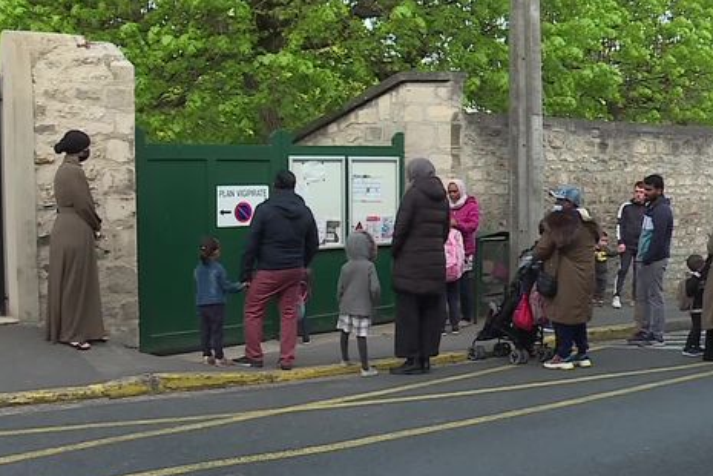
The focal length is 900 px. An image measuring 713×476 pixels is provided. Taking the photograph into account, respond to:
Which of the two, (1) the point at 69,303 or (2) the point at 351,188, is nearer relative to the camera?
(1) the point at 69,303

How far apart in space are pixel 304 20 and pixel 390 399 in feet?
28.5

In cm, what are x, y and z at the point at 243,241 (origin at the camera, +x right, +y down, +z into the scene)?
(-125, 4, 987)

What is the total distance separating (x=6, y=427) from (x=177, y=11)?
989cm

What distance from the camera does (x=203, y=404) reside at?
702cm

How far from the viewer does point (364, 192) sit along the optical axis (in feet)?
35.9

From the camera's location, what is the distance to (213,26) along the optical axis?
14.7 metres

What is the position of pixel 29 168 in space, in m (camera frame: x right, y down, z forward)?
(-3.11, -0.67, 8.55)

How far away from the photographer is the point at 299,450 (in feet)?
18.5

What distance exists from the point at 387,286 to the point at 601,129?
5.00m

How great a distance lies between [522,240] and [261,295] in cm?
393

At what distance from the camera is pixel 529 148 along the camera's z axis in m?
11.0

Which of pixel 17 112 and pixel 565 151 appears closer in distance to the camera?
pixel 17 112

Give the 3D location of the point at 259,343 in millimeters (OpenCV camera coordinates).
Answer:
(-903, 982, 8406)

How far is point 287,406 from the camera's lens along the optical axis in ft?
22.8

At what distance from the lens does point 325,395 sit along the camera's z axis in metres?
7.42

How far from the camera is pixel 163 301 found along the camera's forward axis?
9341mm

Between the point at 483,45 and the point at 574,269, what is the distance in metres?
7.87

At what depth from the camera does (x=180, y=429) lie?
6.16m

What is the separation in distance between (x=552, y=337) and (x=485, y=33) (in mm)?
7107

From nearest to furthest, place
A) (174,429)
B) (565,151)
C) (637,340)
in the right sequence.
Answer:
(174,429) → (637,340) → (565,151)

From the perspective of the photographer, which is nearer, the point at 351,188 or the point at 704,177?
the point at 351,188

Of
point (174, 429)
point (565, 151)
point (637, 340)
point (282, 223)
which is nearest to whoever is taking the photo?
point (174, 429)
